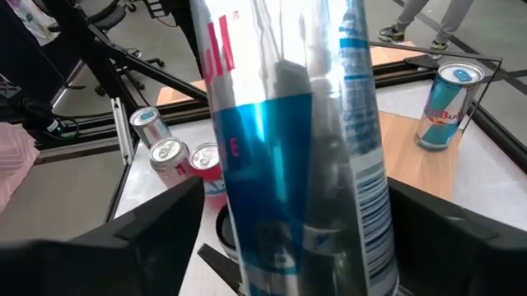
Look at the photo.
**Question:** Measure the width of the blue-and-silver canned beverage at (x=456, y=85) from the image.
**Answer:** 5.4 centimetres

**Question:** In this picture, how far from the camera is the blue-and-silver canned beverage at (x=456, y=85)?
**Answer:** 35.1 centimetres

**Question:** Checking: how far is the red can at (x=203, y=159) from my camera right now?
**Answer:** 39.5 centimetres

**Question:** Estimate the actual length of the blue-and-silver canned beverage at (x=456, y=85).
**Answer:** 13.7 centimetres

